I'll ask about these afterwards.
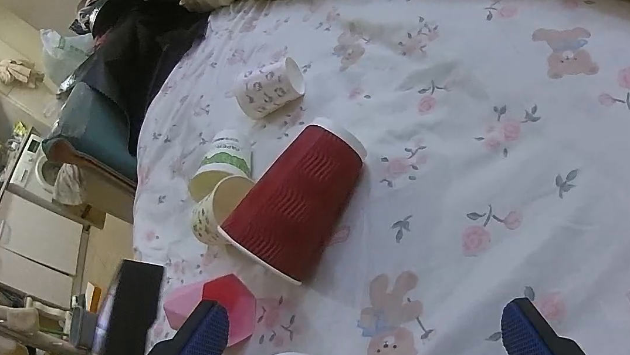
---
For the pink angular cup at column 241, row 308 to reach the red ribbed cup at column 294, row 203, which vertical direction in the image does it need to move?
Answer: Up
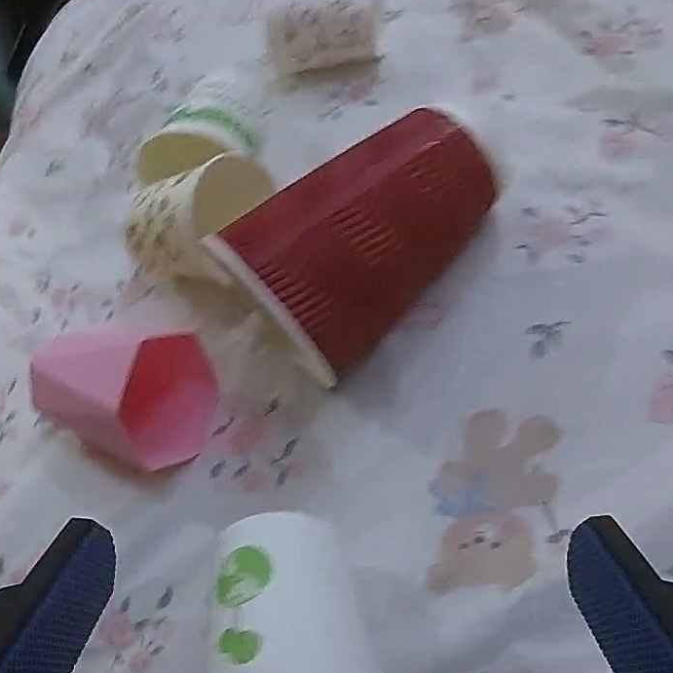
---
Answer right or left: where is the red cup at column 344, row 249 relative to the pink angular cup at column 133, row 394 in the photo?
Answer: Right
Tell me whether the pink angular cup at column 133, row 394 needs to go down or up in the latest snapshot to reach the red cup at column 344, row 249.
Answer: Up
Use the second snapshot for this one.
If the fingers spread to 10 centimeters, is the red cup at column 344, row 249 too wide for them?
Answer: No
